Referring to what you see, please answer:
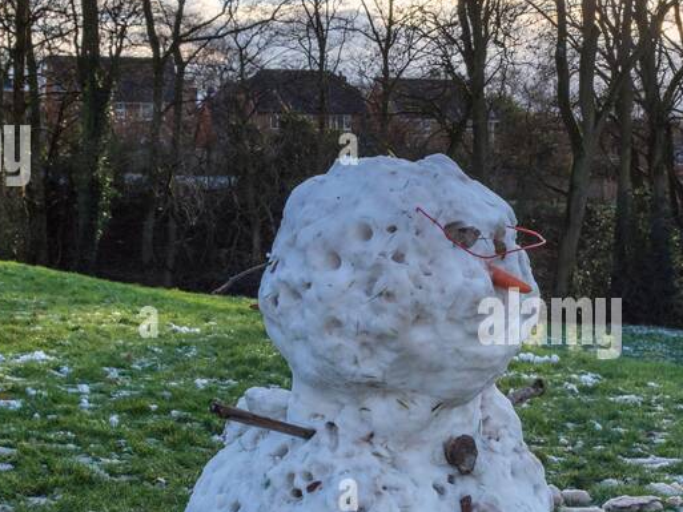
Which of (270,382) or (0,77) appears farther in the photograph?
(0,77)

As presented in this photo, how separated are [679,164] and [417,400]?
128 ft

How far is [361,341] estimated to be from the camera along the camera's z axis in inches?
164

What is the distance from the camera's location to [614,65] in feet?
96.8

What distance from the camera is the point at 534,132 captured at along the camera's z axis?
3660cm

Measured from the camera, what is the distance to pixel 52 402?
33.6 ft

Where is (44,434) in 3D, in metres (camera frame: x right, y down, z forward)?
(-2.41, 1.50, 9.20)

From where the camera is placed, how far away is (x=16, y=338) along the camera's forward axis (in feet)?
44.6

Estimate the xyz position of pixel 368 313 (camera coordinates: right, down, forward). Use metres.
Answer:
(0.11, 0.22, 4.12)

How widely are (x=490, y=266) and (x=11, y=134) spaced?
28026 mm

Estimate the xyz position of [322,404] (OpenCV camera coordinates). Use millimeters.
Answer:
(-75, 623, 4437)

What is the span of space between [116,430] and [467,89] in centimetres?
2070

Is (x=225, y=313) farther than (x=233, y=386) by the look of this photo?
Yes

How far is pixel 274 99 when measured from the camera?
127 feet

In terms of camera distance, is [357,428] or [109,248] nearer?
[357,428]

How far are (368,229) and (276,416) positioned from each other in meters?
1.10

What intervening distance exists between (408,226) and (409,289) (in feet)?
0.83

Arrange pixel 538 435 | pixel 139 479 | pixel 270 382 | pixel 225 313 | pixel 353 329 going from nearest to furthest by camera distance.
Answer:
pixel 353 329 → pixel 139 479 → pixel 538 435 → pixel 270 382 → pixel 225 313

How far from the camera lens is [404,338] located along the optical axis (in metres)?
4.11

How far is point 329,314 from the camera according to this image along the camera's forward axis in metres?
4.20

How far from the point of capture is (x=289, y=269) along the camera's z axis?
4379mm

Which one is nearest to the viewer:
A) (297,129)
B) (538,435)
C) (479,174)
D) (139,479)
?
(139,479)

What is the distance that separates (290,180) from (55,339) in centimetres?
1954
